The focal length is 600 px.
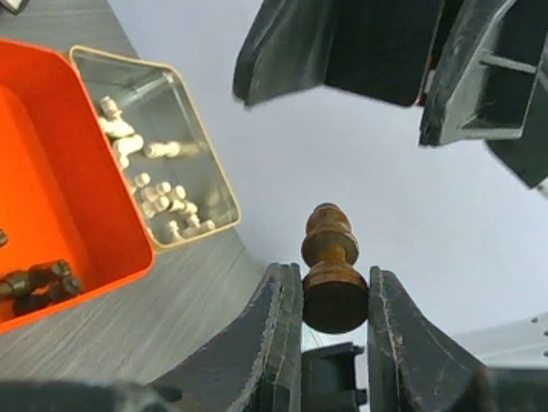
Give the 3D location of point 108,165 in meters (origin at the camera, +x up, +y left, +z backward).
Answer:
(0.032, 0.128, -0.489)

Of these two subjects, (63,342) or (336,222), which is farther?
(63,342)

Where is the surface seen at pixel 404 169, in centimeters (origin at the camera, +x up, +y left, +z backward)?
(4.6, -16.5, -74.8)

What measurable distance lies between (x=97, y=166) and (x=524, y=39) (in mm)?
373

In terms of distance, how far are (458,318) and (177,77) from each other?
48.3 cm

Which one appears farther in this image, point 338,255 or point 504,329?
point 504,329

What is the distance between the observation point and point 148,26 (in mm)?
753

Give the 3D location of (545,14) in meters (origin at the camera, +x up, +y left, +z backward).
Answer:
(0.063, -0.089, -0.188)

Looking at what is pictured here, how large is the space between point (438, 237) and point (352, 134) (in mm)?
177

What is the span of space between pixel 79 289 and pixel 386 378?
0.362 meters

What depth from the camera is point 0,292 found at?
396 millimetres

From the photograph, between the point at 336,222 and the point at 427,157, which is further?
the point at 427,157

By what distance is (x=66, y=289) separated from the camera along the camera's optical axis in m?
0.404

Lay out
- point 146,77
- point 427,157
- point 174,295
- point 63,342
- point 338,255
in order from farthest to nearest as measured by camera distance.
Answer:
point 427,157, point 146,77, point 174,295, point 63,342, point 338,255

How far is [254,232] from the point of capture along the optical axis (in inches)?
32.38

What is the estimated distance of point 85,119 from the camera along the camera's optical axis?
491 mm

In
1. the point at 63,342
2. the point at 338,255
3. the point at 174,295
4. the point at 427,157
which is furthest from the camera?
the point at 427,157

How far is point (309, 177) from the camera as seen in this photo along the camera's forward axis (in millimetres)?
778

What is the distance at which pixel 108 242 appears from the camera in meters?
0.495

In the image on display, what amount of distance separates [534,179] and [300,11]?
0.205 meters

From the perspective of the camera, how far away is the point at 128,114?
0.637 metres

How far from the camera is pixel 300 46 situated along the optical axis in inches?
7.32

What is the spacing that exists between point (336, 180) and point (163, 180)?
0.235 metres
